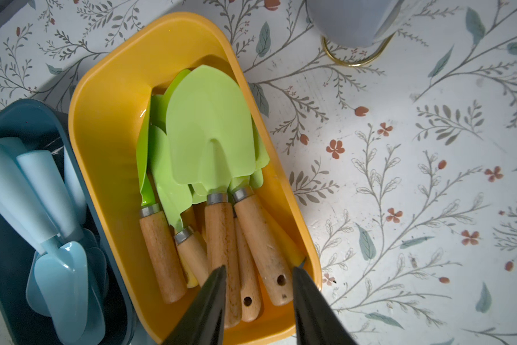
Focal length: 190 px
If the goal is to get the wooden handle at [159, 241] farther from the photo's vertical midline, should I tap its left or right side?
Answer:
Right.
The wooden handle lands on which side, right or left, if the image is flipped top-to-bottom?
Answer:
Left.
